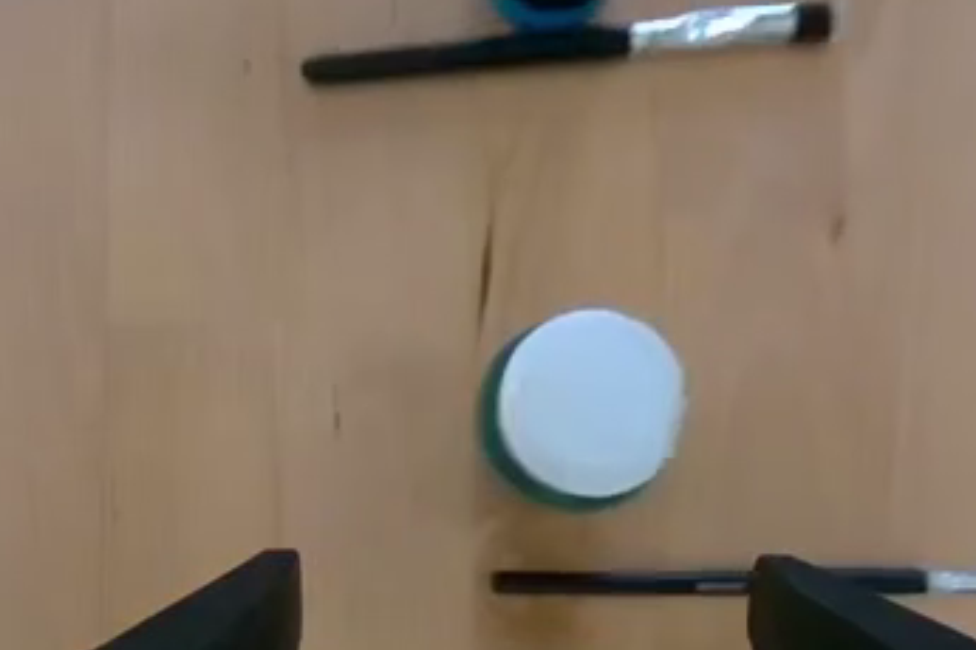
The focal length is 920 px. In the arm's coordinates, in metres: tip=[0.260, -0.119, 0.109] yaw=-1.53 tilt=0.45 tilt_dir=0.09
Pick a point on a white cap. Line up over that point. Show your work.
White cap: at (587, 411)
Spot straight below the gripper: (492, 559)
Error right in the picture ≈ 0.010 m
Error up in the picture ≈ 0.025 m
Picture right, in the arm's axes = (cos(yaw), sin(yaw)) = (cos(-1.53), sin(-1.53)) = (0.041, -0.999)
Picture up, in the arm's axes = (-sin(yaw), cos(yaw)) = (0.999, 0.041)
Move = error right × picture right + error up × picture up = 0.010 × (0.041, -0.999) + 0.025 × (0.999, 0.041) = (0.025, -0.009) m
Goal = tip + move = (0.260, -0.119) + (0.025, -0.009) = (0.285, -0.128) m
Length of the move = √(0.025² + (-0.009)²) = 0.027 m
Already lined up (within 0.02 m)? 0.027 ≥ 0.02, so no
